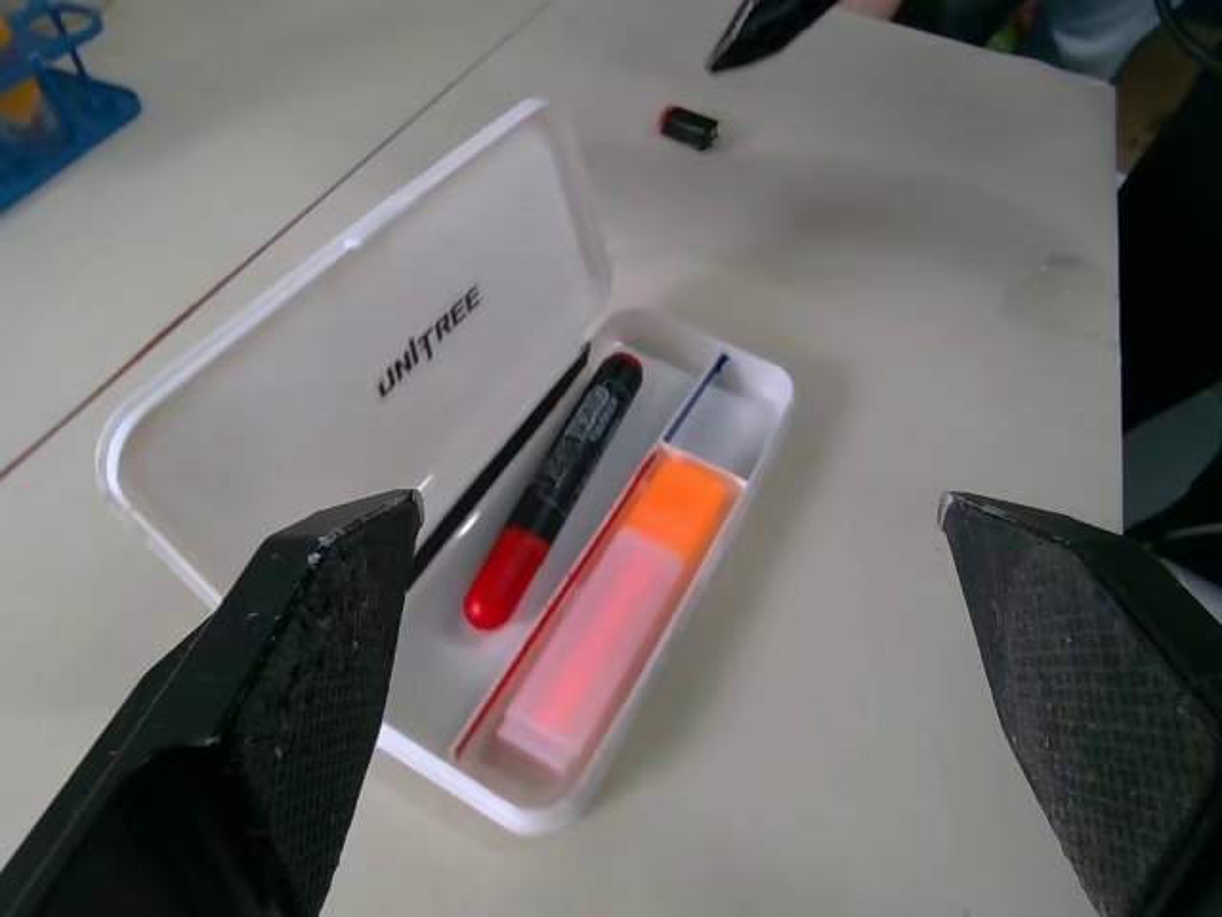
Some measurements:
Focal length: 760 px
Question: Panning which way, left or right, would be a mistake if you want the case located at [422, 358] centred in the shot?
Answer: right

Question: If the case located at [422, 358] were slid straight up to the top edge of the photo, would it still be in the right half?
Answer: no

